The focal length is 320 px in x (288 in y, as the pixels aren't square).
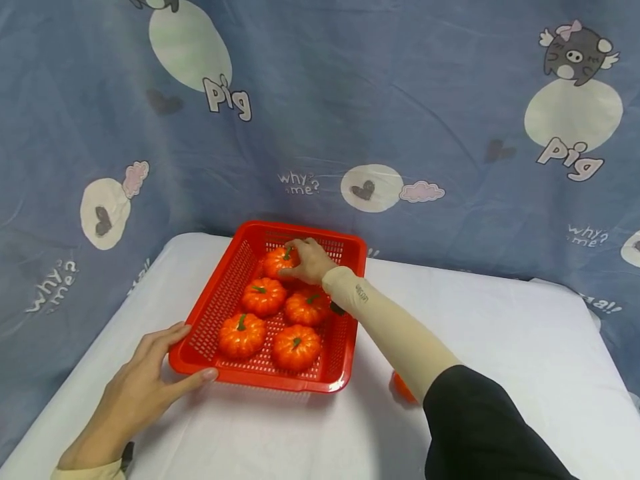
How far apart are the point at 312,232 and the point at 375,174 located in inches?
7.16

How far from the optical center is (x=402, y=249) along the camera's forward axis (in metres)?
0.78

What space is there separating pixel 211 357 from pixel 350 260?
320 mm

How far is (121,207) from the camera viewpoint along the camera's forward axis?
1.973 feet

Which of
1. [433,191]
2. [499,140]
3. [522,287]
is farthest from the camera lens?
[522,287]

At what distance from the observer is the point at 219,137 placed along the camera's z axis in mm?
646

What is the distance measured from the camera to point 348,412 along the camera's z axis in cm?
53.1

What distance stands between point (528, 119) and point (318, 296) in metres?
0.51

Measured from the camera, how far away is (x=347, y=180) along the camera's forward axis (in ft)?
2.08

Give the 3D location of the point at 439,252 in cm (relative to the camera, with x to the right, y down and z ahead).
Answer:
(29.5, 3.4, 77.3)

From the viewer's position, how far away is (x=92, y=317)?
1.908 feet

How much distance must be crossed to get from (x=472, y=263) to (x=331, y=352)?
443 millimetres

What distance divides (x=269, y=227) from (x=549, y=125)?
554 millimetres

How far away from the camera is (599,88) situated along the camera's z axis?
41.1 cm

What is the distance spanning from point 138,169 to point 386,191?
46.4cm

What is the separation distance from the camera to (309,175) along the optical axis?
25.15 inches

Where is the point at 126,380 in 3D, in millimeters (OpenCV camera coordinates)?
(-236, 191, 428)

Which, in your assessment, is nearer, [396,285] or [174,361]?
[174,361]

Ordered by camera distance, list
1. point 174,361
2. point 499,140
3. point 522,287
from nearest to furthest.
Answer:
1. point 174,361
2. point 499,140
3. point 522,287

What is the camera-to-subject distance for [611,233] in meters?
0.57

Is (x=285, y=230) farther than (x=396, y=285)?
No

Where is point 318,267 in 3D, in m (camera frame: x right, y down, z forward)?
(-0.003, 0.054, 0.568)

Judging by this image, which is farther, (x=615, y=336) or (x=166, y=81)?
(x=615, y=336)
